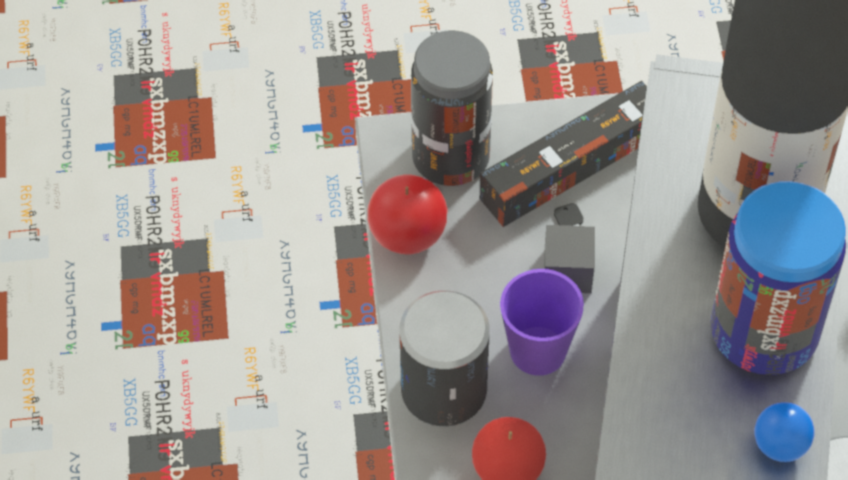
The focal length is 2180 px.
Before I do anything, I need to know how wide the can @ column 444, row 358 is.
0.07 metres

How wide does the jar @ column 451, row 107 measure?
0.07 metres

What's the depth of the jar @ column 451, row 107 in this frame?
1.87 metres

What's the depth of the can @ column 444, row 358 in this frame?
1.76 metres

